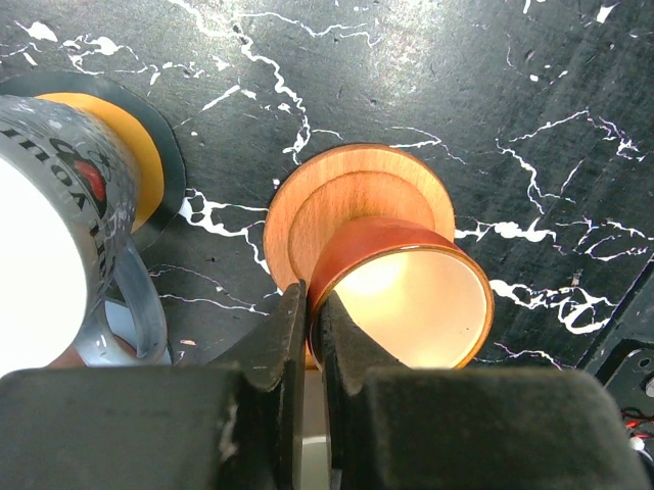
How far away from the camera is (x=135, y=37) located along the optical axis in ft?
0.485

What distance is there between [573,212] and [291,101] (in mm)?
150

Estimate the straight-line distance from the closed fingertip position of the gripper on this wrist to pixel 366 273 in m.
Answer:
0.038

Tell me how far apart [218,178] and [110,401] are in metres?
0.150

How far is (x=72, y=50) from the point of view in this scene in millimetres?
147

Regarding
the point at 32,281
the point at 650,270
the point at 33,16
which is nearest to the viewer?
the point at 32,281

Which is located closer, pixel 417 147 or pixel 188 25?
pixel 188 25

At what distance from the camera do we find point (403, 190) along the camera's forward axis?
17.8cm

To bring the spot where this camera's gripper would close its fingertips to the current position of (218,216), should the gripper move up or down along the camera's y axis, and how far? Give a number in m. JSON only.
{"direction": "up", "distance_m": 0.033}

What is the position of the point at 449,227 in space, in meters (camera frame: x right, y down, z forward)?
(0.061, -0.010, 0.188)

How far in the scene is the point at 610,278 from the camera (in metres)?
0.220

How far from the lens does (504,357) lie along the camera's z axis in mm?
237

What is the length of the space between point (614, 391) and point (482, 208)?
0.176 m

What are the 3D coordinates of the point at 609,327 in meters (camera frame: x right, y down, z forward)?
(0.173, 0.048, 0.236)

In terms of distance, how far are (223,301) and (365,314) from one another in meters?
0.073

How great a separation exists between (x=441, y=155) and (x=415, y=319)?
74 millimetres

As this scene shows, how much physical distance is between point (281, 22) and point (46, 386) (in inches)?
6.00

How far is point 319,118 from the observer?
167mm

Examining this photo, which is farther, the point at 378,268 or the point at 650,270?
the point at 650,270

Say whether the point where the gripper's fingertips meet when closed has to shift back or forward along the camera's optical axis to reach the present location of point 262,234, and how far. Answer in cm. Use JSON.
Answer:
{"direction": "forward", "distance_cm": 3.8}

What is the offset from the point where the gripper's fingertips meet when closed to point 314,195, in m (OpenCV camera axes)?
(0.000, -0.042, 0.026)

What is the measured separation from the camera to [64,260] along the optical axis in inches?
3.41

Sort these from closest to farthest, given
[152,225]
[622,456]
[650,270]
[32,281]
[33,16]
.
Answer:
[622,456] < [32,281] < [33,16] < [152,225] < [650,270]

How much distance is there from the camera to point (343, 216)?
0.181 meters

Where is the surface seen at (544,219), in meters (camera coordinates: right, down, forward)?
(0.113, -0.014, 0.200)

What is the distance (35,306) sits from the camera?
0.090 meters

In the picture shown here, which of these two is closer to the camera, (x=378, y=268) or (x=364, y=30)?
(x=364, y=30)
